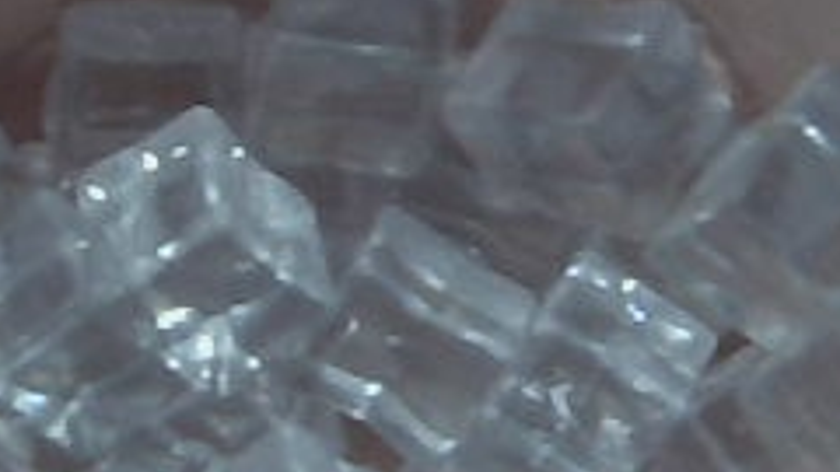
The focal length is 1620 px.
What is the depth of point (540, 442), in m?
0.198
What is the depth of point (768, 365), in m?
0.187
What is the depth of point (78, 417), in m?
0.195
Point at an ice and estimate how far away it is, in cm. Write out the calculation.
Position in the image: (586, 106)
Endpoints: (491, 29), (695, 169)
Span in pixels = √((695 − 491)² + (169 − 29)²) = 247 px
Physical span ≈ 2.9 cm
Distance from the camera = focal length × physical span / span in pixels = 1620 × 2.9 / 247 = 19.0 cm
